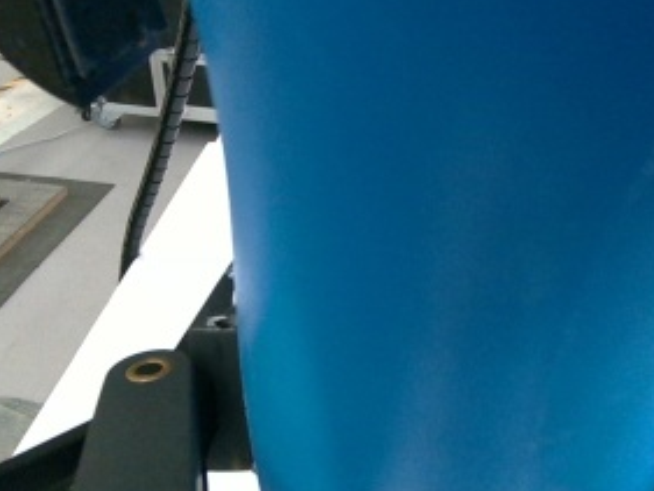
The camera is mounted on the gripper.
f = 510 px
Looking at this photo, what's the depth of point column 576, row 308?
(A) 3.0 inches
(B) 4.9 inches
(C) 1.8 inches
C
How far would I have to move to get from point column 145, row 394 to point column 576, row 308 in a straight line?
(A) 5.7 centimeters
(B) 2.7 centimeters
A
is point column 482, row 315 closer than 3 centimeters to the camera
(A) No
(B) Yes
A
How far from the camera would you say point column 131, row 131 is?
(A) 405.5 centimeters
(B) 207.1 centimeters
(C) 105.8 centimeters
B
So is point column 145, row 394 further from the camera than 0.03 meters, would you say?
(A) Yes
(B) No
A
